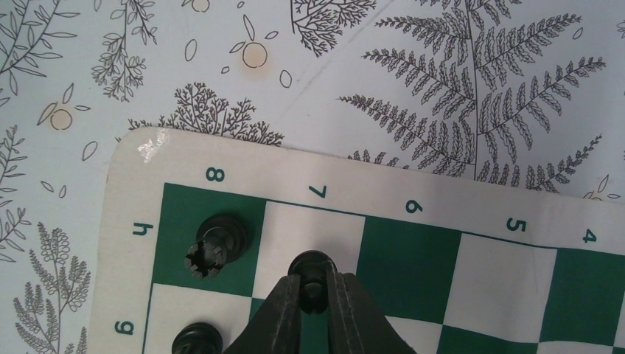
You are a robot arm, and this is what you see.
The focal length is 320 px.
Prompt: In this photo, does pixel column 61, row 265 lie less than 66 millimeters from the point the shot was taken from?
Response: No.

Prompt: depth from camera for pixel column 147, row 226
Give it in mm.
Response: 114

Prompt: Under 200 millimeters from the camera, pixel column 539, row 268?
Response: Yes.

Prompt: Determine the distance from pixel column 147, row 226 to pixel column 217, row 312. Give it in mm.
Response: 41

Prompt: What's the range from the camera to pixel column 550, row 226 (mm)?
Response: 119

